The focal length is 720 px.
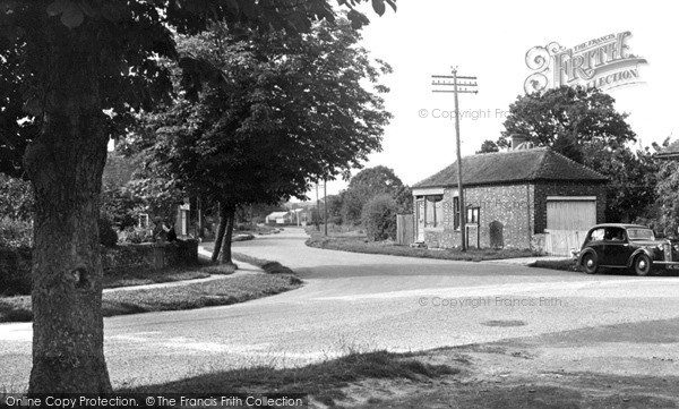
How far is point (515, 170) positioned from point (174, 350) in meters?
30.1

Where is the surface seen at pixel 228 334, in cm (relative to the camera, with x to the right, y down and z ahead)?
(-164, 192, 1059)

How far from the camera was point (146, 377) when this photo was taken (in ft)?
23.6

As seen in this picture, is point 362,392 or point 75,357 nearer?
point 75,357

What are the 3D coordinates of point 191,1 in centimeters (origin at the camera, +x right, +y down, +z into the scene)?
(-99, -135, 480)

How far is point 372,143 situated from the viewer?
2538 cm

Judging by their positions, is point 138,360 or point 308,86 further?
point 308,86

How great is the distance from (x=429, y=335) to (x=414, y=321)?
1548 mm

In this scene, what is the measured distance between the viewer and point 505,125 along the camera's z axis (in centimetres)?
6600

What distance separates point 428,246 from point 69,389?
39.0 m

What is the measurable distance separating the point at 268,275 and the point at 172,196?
6.22 m

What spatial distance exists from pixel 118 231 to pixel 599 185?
2303cm

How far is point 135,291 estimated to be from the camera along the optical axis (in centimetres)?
1636

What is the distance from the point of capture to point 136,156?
25469 mm

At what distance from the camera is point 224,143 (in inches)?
890

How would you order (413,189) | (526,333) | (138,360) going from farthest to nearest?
(413,189) → (526,333) → (138,360)

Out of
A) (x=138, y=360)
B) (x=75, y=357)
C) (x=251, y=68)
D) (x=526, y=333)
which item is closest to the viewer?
(x=75, y=357)

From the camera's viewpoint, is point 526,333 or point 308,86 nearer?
point 526,333

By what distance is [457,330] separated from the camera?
36.1 ft

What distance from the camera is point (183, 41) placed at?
2095 cm

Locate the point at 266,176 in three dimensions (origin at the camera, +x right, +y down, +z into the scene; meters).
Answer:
(-2.39, -0.93, 23.55)

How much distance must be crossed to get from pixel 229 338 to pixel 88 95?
19.4 feet

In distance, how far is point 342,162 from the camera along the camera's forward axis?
24.6 metres
